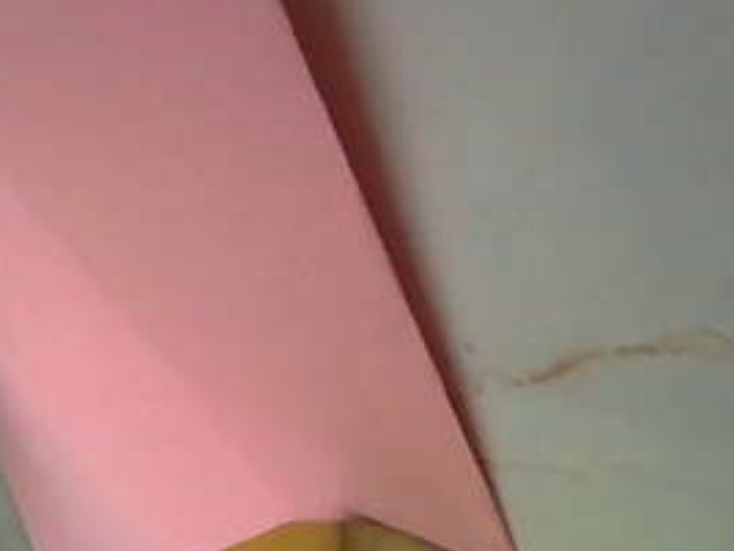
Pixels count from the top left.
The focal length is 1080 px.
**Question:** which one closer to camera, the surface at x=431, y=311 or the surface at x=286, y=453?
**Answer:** The surface at x=431, y=311.

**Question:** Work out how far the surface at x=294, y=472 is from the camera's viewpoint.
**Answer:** 96 mm.

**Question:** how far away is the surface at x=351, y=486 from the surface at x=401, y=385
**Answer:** 16 mm.

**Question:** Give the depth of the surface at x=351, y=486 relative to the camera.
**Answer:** 90 mm.

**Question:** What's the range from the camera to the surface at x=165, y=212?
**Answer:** 89 mm.

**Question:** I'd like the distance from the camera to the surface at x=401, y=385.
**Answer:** 78 mm.

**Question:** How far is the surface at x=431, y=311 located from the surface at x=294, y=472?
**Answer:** 30 mm.

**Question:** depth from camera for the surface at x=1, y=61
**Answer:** 97 mm.

